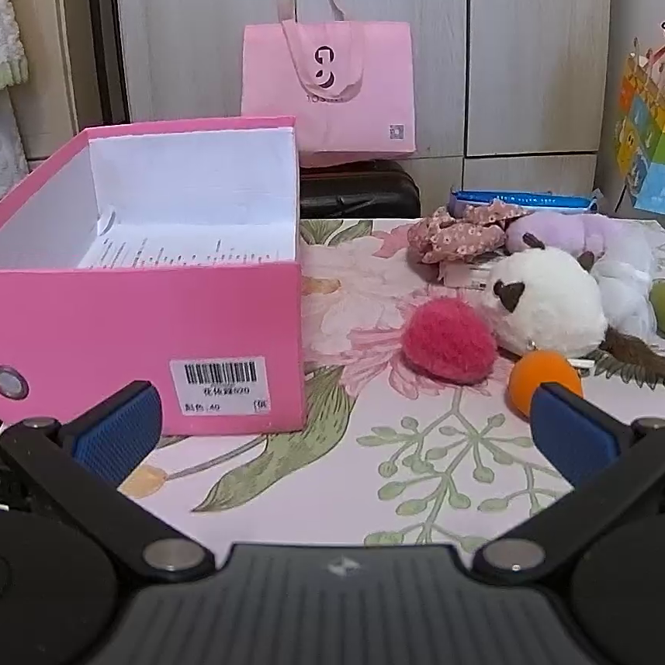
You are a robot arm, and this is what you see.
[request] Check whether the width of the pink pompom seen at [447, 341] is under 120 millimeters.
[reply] yes
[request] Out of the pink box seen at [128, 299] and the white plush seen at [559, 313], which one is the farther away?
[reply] the white plush
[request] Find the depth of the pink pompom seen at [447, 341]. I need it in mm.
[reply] 339 millimeters
